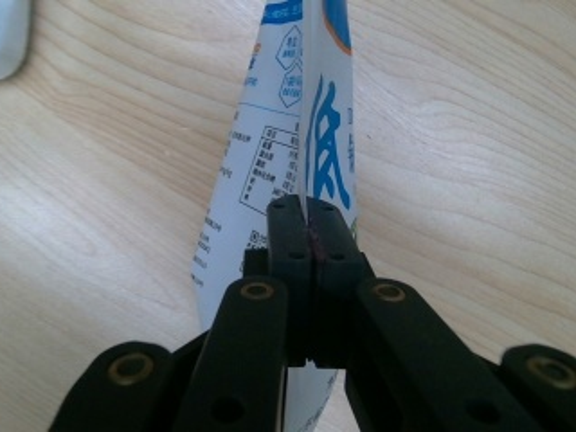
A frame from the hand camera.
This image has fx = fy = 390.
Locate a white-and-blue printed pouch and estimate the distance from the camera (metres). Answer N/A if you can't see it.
(283,135), 0.14 m

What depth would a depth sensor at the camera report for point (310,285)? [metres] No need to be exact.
0.08 m

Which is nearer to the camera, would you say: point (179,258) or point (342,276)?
Point (342,276)

